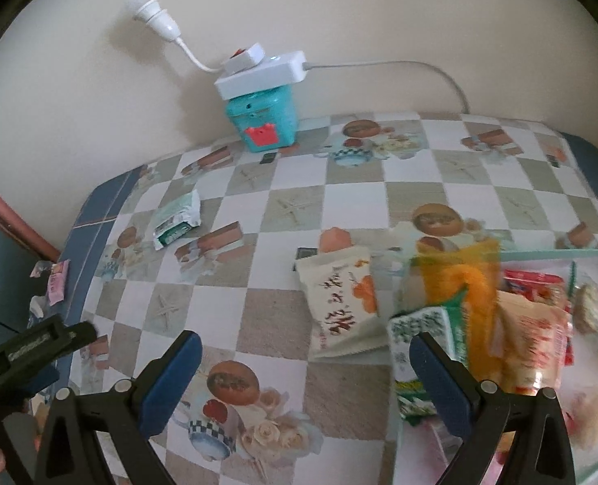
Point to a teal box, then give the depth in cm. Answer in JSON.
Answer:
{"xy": [260, 120], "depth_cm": 29.4}

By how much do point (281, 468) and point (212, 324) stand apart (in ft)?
0.49

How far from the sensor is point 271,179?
308 mm

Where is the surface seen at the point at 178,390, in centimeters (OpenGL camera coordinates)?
(-4.7, -5.6, -7.6)

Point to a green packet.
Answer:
(403, 356)

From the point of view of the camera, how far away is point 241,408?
0.17m

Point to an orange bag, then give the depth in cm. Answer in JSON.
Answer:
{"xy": [458, 281], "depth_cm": 13.2}

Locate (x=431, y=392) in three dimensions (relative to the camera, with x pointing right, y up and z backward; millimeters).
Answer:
(52, -58, -75)

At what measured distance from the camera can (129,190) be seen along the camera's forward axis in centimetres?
42.3

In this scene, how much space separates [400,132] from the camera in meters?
0.30

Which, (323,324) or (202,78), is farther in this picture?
(202,78)

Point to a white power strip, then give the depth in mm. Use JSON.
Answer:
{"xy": [260, 73], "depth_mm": 247}

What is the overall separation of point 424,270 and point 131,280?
13.61 inches

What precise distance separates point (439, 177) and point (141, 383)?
0.30 meters

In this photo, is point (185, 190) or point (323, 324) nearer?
point (323, 324)

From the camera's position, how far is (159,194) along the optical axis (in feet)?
1.23

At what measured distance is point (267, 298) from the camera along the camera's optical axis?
223 mm

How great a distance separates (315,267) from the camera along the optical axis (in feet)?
0.69

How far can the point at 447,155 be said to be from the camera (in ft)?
0.85

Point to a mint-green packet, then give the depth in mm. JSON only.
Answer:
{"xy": [176, 219], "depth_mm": 278}

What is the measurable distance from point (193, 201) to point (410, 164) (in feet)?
0.89
